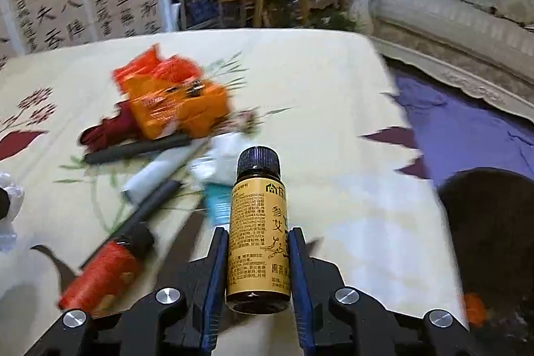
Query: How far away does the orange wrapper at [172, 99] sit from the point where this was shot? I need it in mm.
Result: I'd say 225 mm.
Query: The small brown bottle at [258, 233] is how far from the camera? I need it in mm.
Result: It's 108 mm away.
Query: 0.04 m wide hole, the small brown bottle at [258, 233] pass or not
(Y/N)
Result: Y
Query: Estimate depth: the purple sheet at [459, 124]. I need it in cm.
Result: Estimated at 124.2 cm.
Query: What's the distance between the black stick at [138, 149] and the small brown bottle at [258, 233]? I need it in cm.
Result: ~15.7 cm
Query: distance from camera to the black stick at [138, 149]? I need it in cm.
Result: The camera is 22.9 cm from the black stick at [138, 149].
